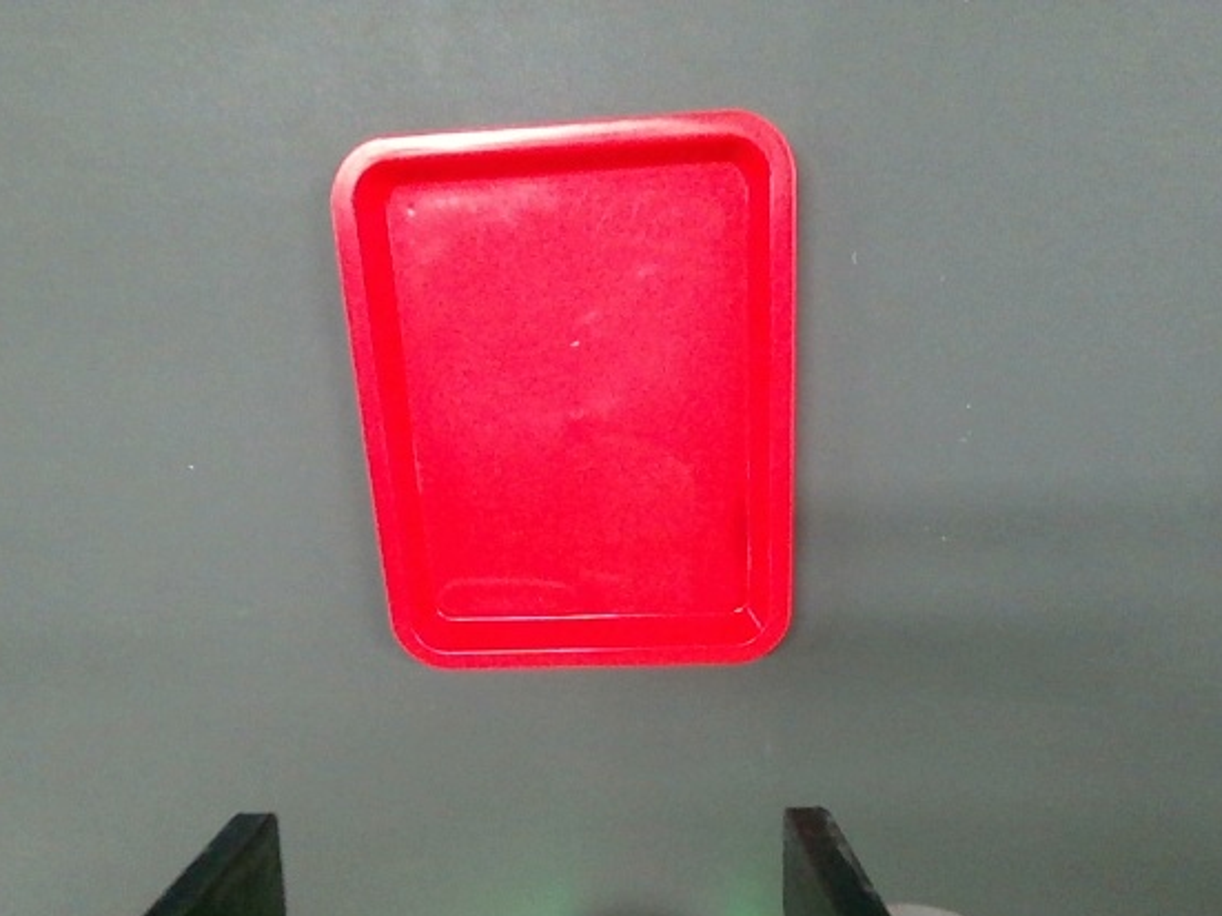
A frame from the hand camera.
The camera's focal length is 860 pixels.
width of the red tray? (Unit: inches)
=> Around 11 inches, I'd say.
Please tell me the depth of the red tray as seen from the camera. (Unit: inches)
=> About 21 inches.
